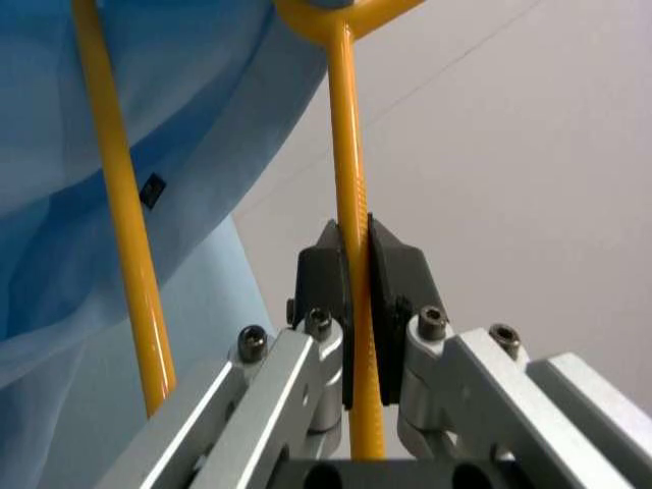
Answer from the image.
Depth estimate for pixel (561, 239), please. Roughly 23.3 inches.
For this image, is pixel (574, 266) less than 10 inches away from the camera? No.
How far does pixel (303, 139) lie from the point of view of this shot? Roughly 25.8 inches.
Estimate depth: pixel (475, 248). Roughly 23.7 inches.
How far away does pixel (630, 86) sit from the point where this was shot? Roughly 24.3 inches.
